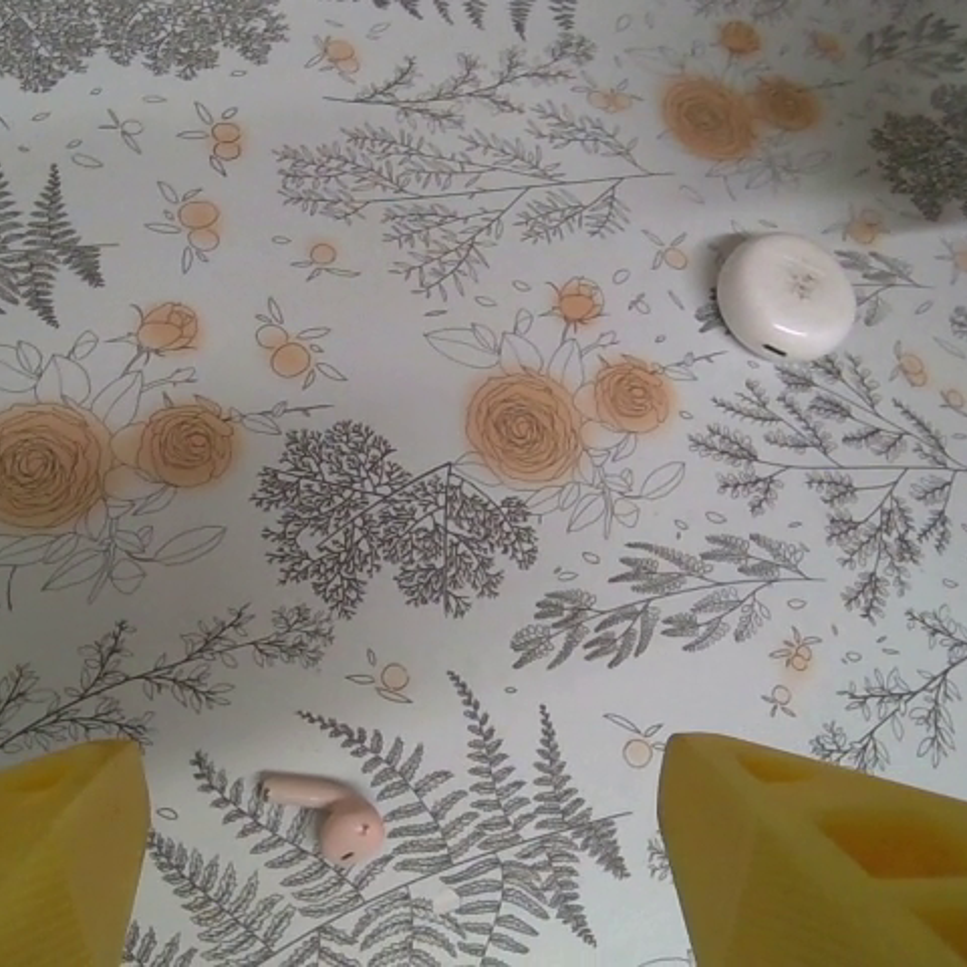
Can you estimate how wide the charging case at 786,295 actually is (cm)?
4.8 cm

